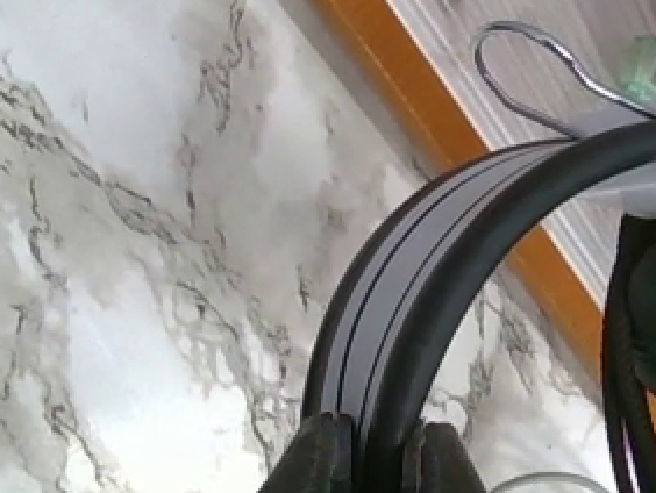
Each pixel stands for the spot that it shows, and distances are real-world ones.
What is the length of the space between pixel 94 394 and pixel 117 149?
0.250 feet

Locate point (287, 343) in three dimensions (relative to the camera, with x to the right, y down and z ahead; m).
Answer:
(-0.014, 0.035, 0.331)

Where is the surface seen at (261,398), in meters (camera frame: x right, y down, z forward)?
(-0.023, 0.055, 0.327)

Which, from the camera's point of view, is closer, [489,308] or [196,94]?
[196,94]

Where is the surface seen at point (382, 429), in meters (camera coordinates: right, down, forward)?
(0.008, 0.026, 0.129)

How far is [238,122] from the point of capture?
1.025ft

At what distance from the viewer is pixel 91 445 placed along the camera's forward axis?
29.3 cm

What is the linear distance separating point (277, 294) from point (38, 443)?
0.093 m

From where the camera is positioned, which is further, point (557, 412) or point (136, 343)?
point (557, 412)

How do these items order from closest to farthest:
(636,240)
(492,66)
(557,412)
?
(636,240) < (492,66) < (557,412)

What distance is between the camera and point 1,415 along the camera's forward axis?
0.277m

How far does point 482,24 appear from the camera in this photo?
368mm

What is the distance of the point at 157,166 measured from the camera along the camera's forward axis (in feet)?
0.977

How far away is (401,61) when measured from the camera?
0.319 metres

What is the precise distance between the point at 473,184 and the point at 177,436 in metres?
0.184

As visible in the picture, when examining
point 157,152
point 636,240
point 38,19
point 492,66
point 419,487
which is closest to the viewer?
point 419,487

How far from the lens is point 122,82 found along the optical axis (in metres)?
0.289

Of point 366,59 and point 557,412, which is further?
point 557,412

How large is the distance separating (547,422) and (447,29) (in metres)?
0.185

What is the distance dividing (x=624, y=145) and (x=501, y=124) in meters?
0.230

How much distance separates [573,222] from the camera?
1.352 feet

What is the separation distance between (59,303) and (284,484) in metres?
0.191

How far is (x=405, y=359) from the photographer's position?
13.1 centimetres
